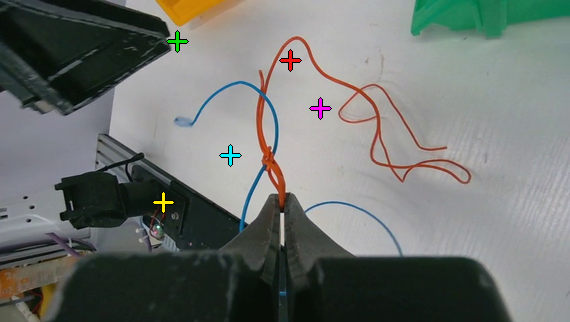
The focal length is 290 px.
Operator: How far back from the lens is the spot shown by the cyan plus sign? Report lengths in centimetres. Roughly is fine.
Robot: I'd say 42 cm.
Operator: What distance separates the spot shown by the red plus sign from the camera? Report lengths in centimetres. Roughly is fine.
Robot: Maybe 35 cm.
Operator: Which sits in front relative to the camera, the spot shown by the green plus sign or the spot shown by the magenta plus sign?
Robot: The spot shown by the magenta plus sign is closest.
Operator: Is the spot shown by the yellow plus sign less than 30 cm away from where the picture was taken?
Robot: no
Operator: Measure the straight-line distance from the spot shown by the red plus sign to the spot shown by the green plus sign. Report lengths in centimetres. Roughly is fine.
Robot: It's about 26 cm.
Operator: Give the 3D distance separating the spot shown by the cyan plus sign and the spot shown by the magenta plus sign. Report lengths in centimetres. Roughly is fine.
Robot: My estimate is 16 cm.
